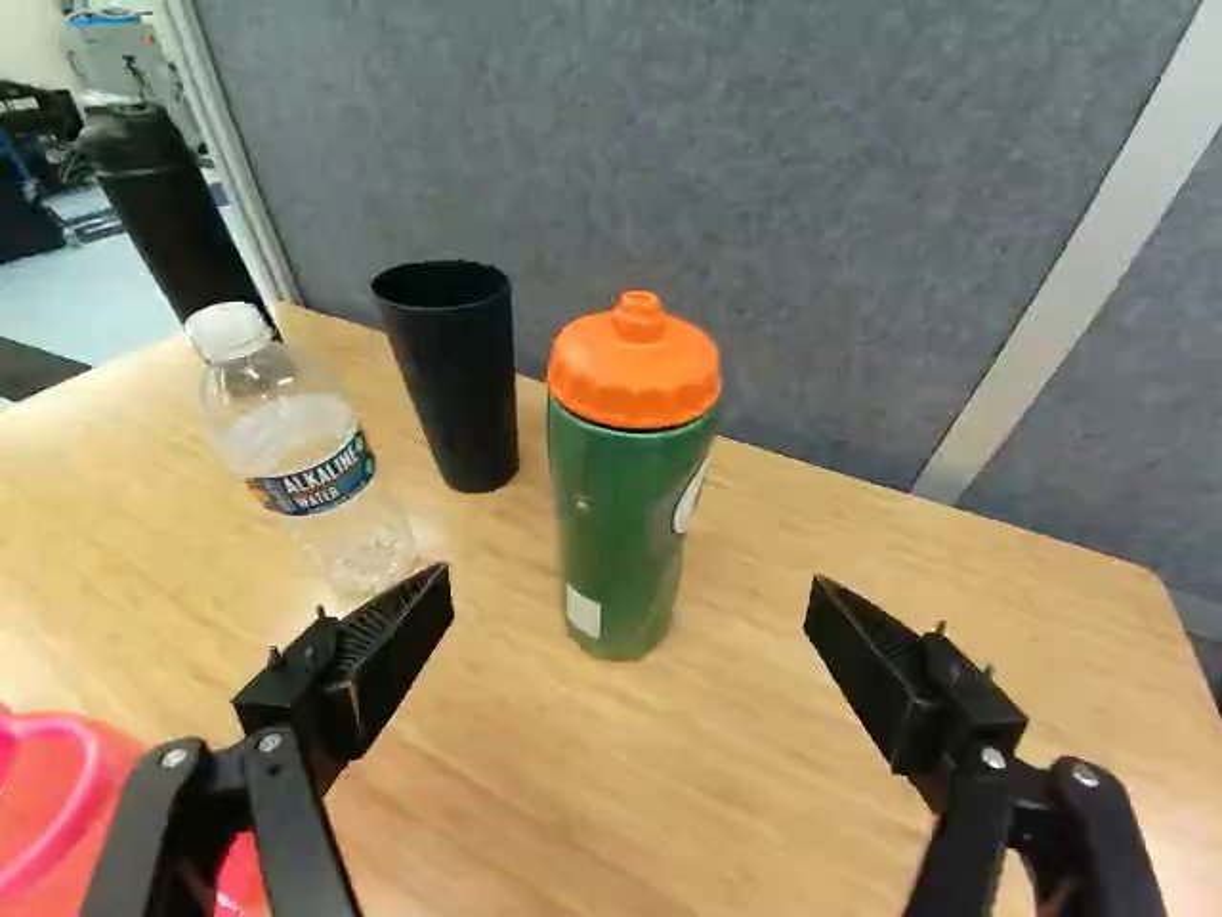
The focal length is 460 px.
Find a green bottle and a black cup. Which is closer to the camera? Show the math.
Green bottle: pixel (638, 507), depth ≈ 19.3 cm
Black cup: pixel (449, 371), depth ≈ 30.5 cm
Compare the depths: 19.3 < 30.5
Answer: green bottle
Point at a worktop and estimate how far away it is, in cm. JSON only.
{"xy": [629, 822], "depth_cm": 23.2}
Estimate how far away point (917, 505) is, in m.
0.413
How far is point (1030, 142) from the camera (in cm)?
27.7
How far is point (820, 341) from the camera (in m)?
0.406
